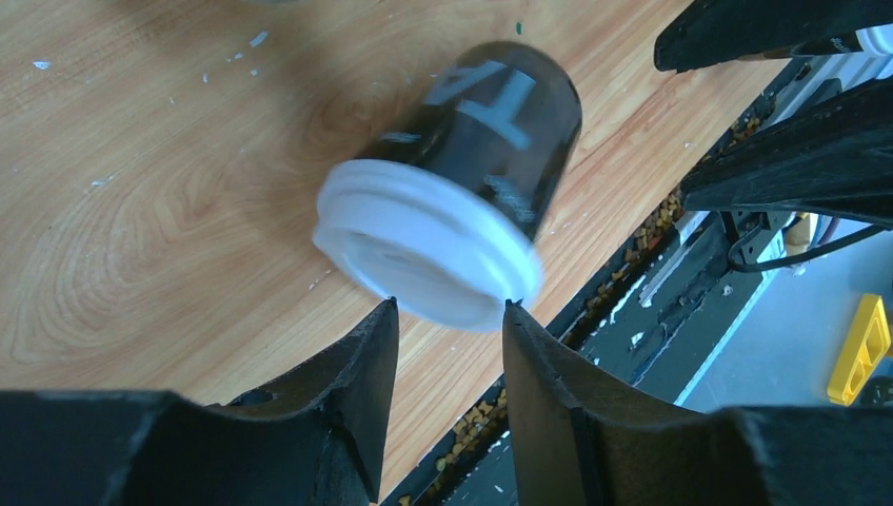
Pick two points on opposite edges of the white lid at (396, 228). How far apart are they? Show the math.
Real span ≈ 8.0 cm
Opposite edges: (322, 188), (531, 301)
Apparent span = √((531 − 322)² + (301 − 188)²) = 238 px
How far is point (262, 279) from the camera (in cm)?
19.5
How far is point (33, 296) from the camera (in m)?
0.157
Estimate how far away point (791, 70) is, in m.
0.394
